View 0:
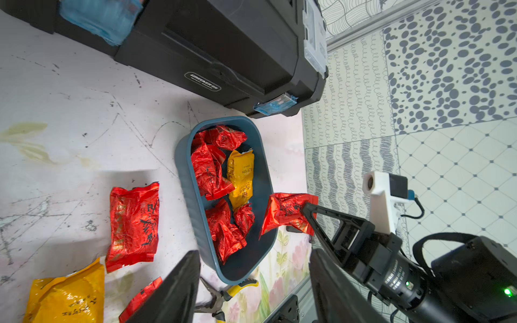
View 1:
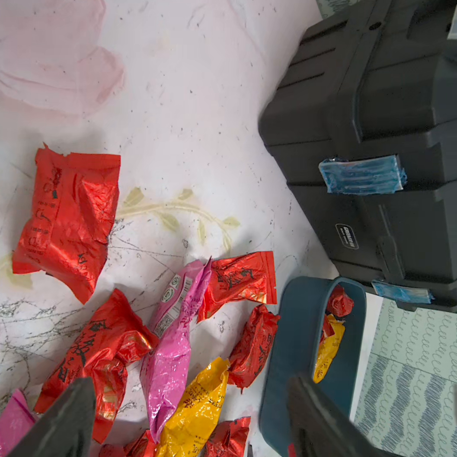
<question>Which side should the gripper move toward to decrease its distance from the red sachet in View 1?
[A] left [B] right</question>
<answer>A</answer>
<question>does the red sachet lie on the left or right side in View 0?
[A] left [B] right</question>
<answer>A</answer>
